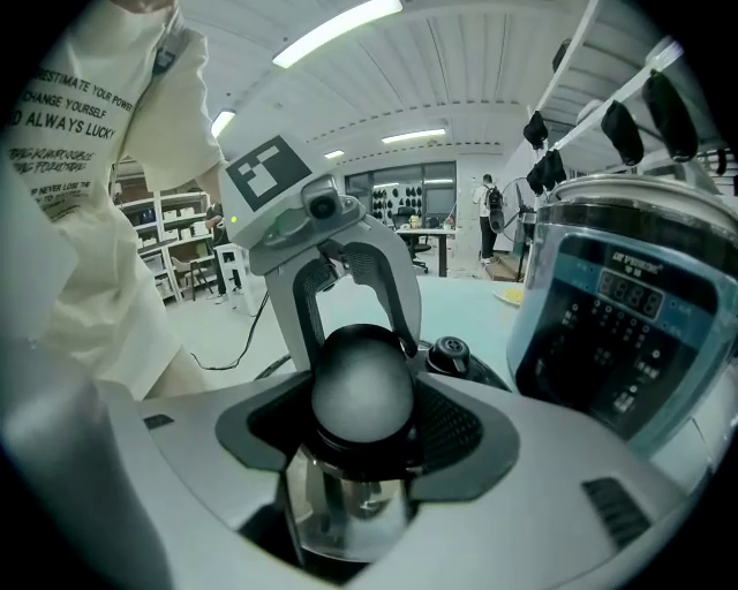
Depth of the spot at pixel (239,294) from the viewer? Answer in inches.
93.7

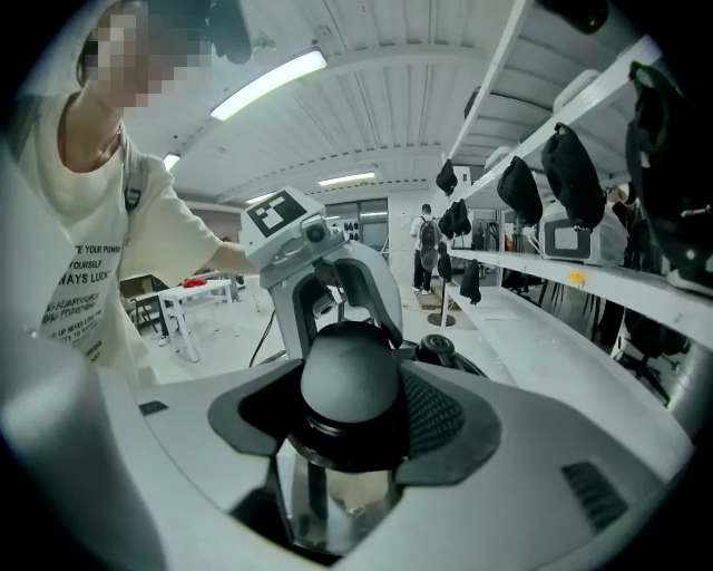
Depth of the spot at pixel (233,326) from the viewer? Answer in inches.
91.1

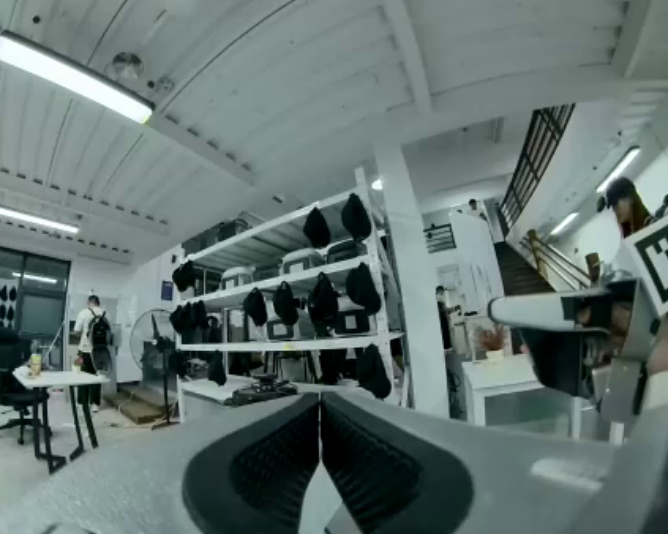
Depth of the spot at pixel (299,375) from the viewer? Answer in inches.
159.3

